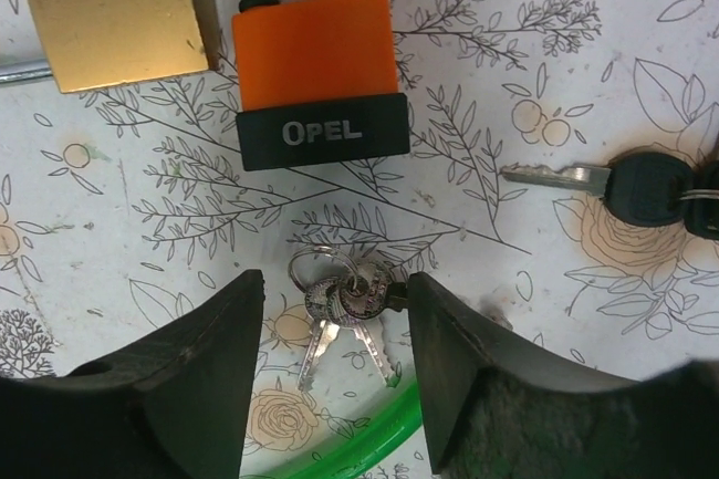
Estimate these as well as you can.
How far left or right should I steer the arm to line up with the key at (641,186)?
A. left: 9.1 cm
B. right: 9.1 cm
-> B. right: 9.1 cm
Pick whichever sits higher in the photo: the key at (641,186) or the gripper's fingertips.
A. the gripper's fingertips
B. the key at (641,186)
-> B. the key at (641,186)
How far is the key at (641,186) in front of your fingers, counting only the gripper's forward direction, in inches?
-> 0.7 in.
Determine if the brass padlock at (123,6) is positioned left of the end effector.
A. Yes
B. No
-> A. Yes
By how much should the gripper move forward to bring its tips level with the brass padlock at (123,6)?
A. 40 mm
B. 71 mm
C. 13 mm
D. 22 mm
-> A. 40 mm
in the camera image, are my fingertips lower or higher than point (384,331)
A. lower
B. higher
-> B. higher
